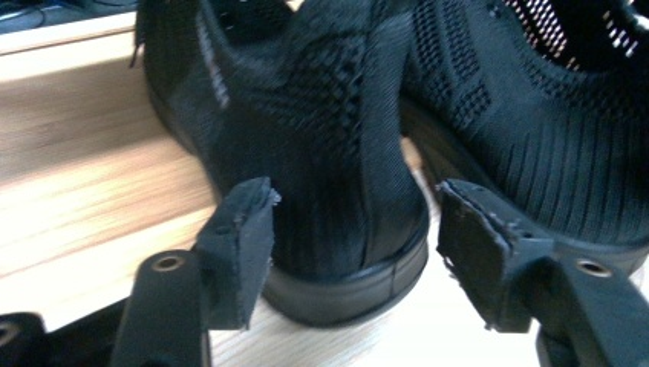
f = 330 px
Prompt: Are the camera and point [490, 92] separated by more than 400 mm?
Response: nope

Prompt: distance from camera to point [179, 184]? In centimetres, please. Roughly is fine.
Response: approximately 19 cm

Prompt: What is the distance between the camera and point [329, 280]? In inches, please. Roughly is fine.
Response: approximately 5 in

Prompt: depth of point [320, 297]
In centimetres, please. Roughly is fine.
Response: approximately 13 cm

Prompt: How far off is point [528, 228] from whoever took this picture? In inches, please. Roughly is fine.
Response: approximately 3 in

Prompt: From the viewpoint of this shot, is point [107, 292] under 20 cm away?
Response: yep

